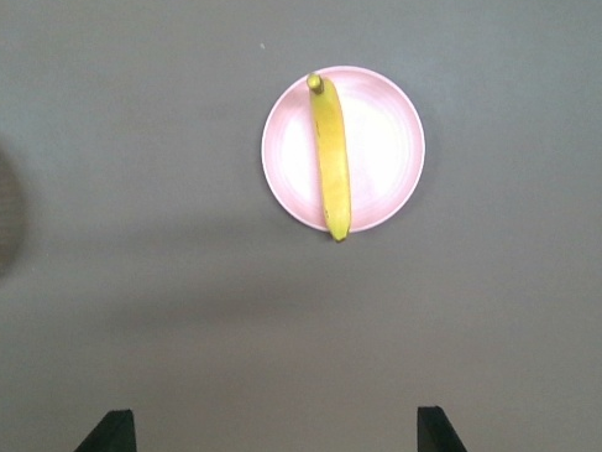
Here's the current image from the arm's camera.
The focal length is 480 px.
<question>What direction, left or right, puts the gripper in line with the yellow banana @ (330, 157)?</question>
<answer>Right</answer>
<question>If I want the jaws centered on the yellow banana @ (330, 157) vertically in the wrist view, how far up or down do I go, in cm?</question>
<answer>Up by 11.0 centimeters</answer>
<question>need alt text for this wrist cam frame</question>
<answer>A yellow banana lies across a round pink plate on a plain grey surface.</answer>
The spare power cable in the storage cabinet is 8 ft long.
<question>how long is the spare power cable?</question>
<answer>8 ft</answer>
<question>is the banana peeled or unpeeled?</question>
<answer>Unpeeled</answer>
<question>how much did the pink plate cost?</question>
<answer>Can't tell from the photo</answer>
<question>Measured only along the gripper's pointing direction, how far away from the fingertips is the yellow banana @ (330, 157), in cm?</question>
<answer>Approx. 41.0 centimeters</answer>
